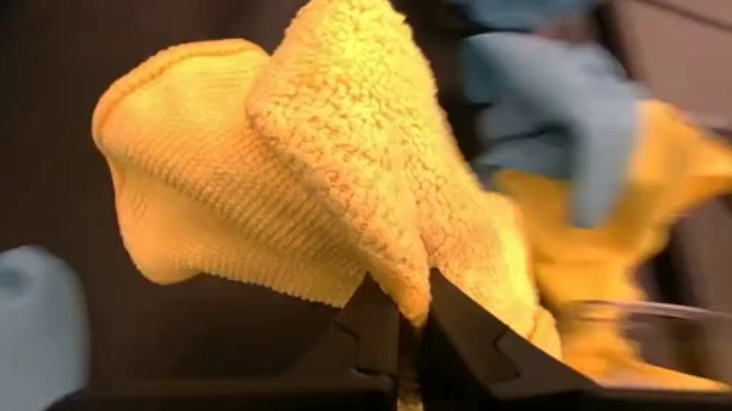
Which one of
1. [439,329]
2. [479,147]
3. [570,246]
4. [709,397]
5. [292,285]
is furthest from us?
[479,147]

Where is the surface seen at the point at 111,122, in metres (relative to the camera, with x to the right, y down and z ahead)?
(-0.054, -0.017, 0.097)

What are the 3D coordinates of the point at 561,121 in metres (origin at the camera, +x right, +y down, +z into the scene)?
(0.124, -0.053, 0.294)

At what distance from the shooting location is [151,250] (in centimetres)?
10.6

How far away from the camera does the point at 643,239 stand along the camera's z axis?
1.088ft

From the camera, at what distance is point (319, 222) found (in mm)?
94

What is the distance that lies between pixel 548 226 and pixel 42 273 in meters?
0.31

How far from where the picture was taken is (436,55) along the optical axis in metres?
0.41

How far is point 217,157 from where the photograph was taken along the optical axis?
0.09 metres

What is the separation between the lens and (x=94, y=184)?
0.900ft

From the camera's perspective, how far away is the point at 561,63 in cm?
31.0

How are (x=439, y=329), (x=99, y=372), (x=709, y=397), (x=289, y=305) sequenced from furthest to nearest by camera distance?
(x=289, y=305) > (x=99, y=372) > (x=439, y=329) > (x=709, y=397)

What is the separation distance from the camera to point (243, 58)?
99 mm

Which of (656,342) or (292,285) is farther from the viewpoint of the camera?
(656,342)

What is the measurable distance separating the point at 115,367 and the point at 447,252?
22.2 centimetres

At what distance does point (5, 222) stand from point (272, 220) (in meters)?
0.23

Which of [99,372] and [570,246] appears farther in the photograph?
[570,246]

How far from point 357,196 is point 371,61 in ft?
0.09

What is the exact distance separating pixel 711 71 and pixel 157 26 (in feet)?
8.63

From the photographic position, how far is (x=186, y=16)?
33.6cm

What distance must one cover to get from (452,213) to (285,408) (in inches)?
2.83

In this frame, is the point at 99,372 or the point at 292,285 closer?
the point at 292,285

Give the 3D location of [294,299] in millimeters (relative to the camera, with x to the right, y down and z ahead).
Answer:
(-45, 59, 294)
